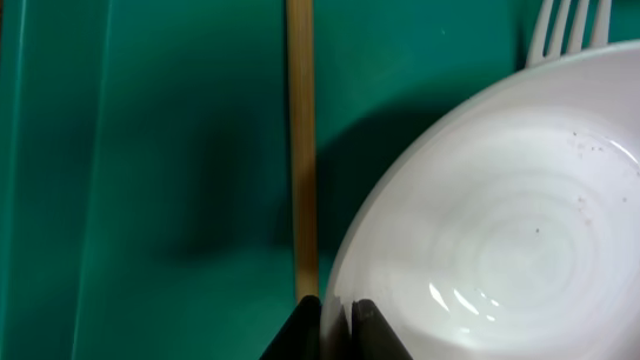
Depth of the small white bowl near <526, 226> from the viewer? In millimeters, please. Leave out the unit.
116
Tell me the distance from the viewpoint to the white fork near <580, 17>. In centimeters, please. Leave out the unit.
11.0
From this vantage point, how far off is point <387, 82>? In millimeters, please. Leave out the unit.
112
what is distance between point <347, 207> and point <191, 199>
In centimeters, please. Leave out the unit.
4.7
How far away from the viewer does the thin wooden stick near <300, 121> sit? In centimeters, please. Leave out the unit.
11.1
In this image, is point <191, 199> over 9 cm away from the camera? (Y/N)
Y
